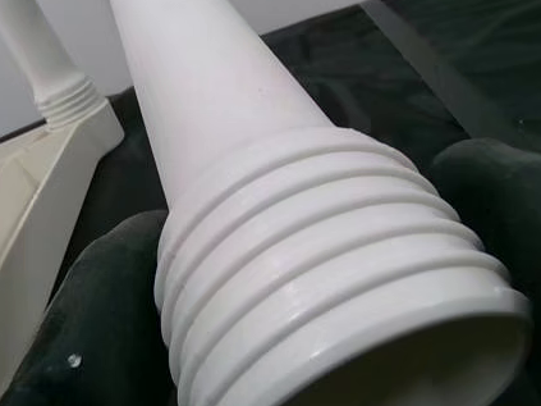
Please report the distance between the lens and the point at <182, 42>.
A. 22 cm
B. 11 cm
=> B
Give the 3D distance separating the point at <210, 241> and the point at <182, 42>.
A. 1 cm
B. 6 cm
C. 2 cm
D. 4 cm
=> B
So how far away from us is the point at <60, 146> in this picture?
A. 16 cm
B. 4 cm
C. 8 cm
D. 33 cm
=> D
distance from camera to the point at <455, 396>?
A. 15 cm
B. 57 cm
C. 7 cm
D. 29 cm
=> C
Tell me: the point at <257, 45> or the point at <305, 145>, which is nearer the camera?
A. the point at <257, 45>
B. the point at <305, 145>
=> B
Tell me the distance from the viewpoint to the point at <210, 241>.
A. 6 cm
B. 4 cm
=> A
Let me know the depth of the point at <261, 204>.
A. 1 cm
B. 6 cm
C. 2 cm
D. 3 cm
=> B
